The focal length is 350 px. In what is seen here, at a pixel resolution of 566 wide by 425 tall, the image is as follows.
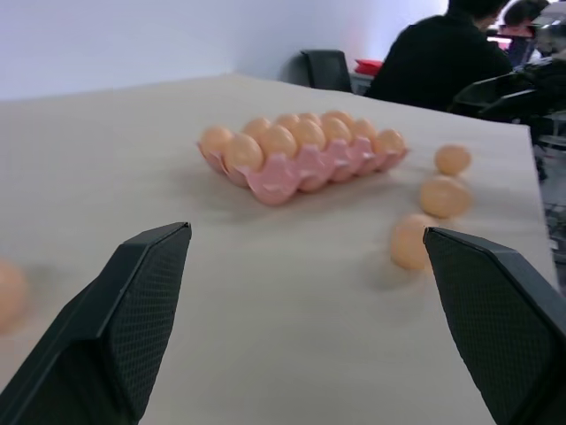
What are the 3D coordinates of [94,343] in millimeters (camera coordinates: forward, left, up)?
(56, 31, -21)

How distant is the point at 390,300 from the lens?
217 mm

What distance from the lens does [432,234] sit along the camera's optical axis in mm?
102

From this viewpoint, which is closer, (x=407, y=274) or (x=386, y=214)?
(x=407, y=274)

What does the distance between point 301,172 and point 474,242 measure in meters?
0.246

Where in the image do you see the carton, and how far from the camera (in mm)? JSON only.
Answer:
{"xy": [292, 173], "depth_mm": 313}

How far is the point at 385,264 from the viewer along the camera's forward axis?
25.0cm

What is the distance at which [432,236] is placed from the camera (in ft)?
0.332

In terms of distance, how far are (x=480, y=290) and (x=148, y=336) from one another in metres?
0.072

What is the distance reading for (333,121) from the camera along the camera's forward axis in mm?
389

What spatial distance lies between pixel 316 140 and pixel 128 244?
0.300 meters

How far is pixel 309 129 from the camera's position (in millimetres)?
358

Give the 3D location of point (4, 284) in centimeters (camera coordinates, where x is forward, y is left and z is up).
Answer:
(17.8, 14.4, -3.7)

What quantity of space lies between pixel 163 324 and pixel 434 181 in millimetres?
296

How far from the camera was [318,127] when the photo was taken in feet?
1.205

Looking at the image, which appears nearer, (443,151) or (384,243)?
(384,243)

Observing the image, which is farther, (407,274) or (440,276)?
(407,274)

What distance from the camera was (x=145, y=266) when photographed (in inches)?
2.77
